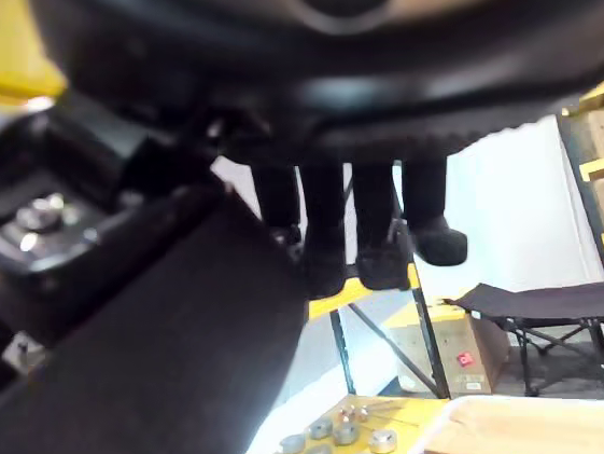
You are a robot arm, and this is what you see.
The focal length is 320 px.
Distance from point (51, 95) to point (242, 141)? Measure in centimeters. Write numbers in words.
Answer:
Fifty-two centimetres.
Depth of point (51, 95) from the viewer? Measure in centimeters. Write numbers in words.
Answer:
Forty-four centimetres.
Is distance camera to point (246, 259) smaller than 3 centimetres? True or false?
Answer:
False.
What's the distance between point (376, 401) and point (537, 387)? Measure in centimeters. Write numbers in words.
Answer:
Eighty-two centimetres.
I wonder if point (242, 141) is further away from the camera than point (537, 387). True or false?
Answer:
False.
Estimate the camera's range to point (376, 401). Measure in centimeters. Write numbers in words.
Answer:
One hundred twenty-six centimetres.
Determine the distance from point (246, 259) to point (524, 43). Measure in centimeters. Write numbers in words.
Answer:
Six centimetres.
